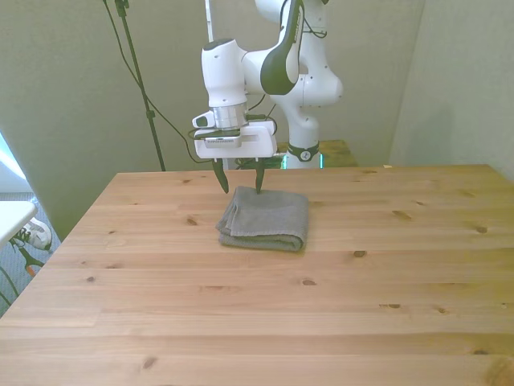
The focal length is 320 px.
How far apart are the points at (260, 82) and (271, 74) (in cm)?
3.6
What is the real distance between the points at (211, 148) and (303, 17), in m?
0.377
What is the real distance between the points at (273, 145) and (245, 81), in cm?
15.8
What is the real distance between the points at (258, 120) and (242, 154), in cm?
8.8
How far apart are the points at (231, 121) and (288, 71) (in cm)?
16.0
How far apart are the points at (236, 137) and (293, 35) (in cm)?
25.4
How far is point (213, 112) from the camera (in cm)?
69.6
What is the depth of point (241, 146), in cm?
73.6
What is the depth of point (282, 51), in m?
0.669
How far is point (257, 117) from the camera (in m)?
0.706
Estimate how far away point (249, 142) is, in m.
0.725
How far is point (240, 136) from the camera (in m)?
0.728
